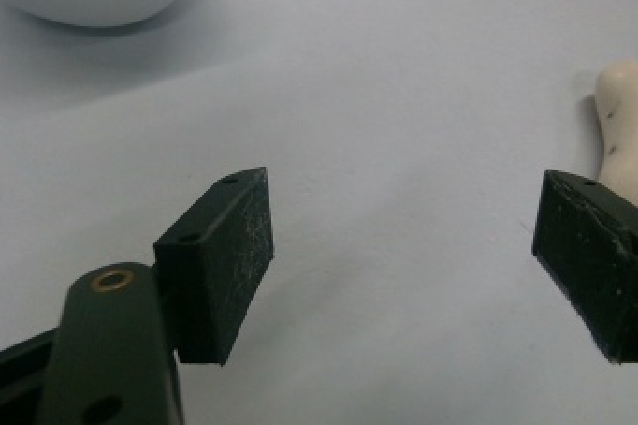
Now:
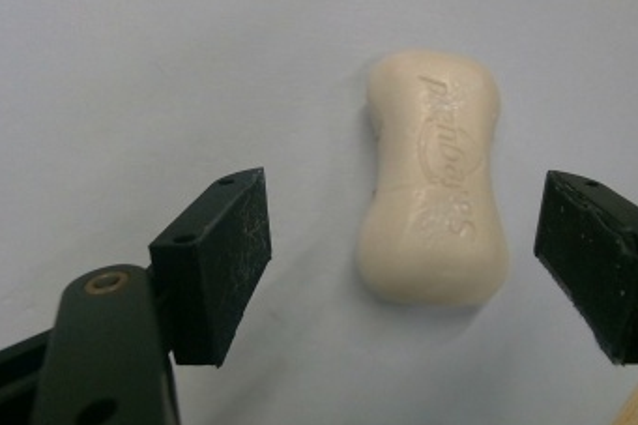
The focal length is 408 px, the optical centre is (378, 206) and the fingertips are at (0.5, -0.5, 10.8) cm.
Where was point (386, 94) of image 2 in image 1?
[625, 82]
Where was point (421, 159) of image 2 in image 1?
out of view
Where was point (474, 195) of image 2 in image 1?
out of view
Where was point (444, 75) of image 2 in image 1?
out of view
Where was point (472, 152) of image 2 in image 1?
out of view
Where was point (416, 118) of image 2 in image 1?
out of view
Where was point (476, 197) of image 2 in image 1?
out of view
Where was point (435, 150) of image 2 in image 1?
out of view
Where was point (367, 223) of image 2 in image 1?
[614, 166]
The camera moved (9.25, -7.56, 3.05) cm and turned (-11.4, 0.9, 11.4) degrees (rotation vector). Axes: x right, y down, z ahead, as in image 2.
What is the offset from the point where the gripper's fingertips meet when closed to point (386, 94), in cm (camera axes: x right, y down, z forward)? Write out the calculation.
In image 1: (625, 82)
Lens distortion: small
With the camera's turn undone = (625, 82) rotated by (11.4, -0.9, -11.4) degrees = (600, -64)
Parallax in x = 600 - 386 = 214 px
Pixels from centre = 600 - 378 = 222 px
Depth = (focal length * move right - pixels from centre * move ahead) / parallax = (408 * 9.25 - 222 * 3.05) / 214 = (3774 - 677.1) / 214 = 3096.9 / 214 = 14.5 cm
Right of the camera = (x - centre x) * depth / focal length = (386 - 378) * 14.5 / 408 = 0.3 cm
Down from the camera = (y - centre y) * depth / focal length = (94 - 206) * 14.5 / 408 = -4.0 cm
Offset = (right, down, depth) - fingertips = (0.3, -4.0, 14.5) - (0.5, -0.5, 10.8) = (-0.2, -3.5, 3.7) cm
Between the fingers? no
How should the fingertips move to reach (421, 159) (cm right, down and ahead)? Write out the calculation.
In image 1: out of view, so can't triangulate
Estimated depth ~ 13.1 cm
Right of the camera = (x - centre x) * depth / focal length = (421 - 378) * 13.1 / 408 = 1.4 cm
Down from the camera = (y - centre y) * depth / focal length = (159 - 206) * 13.1 / 408 = -1.5 cm
Offset = (right, down, depth) - fingertips = (1.4, -1.5, 13.1) - (0.5, -0.5, 10.8) = (0.9, -1.0, 2.3) cm
Between the fingers? no
